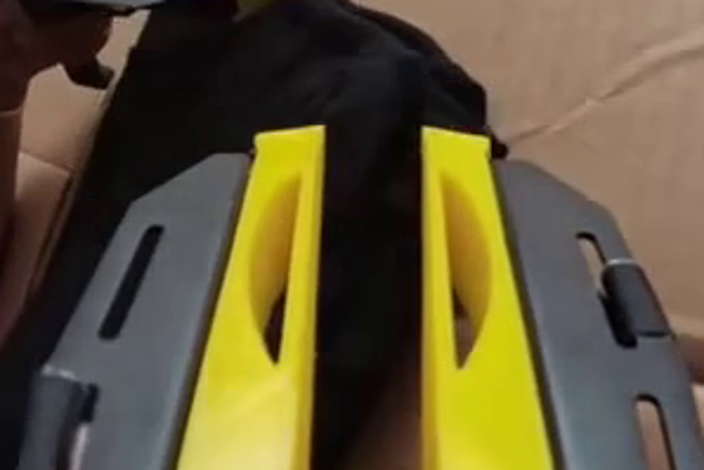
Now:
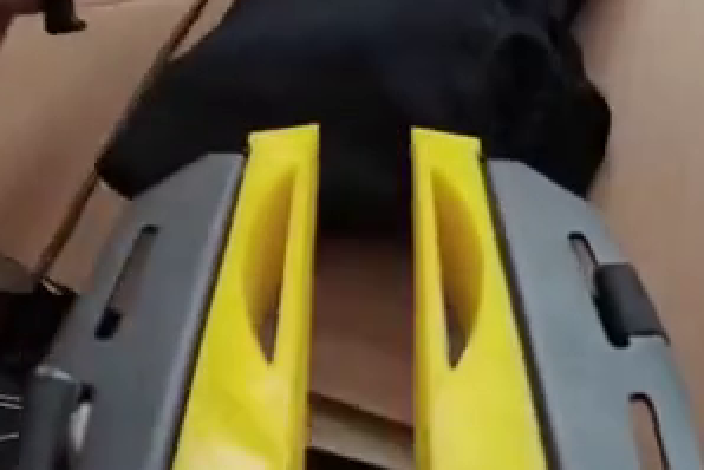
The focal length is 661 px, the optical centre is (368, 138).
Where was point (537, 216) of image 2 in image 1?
moved
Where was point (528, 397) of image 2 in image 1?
moved
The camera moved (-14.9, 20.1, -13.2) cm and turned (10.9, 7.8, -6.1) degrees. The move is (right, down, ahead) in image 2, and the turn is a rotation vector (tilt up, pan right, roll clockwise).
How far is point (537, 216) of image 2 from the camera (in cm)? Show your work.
Match in image 1: it moved, so can't triangulate
Depth: about 9.6 cm
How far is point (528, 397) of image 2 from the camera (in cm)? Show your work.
Match in image 1: it moved, so can't triangulate
Depth: about 7.2 cm
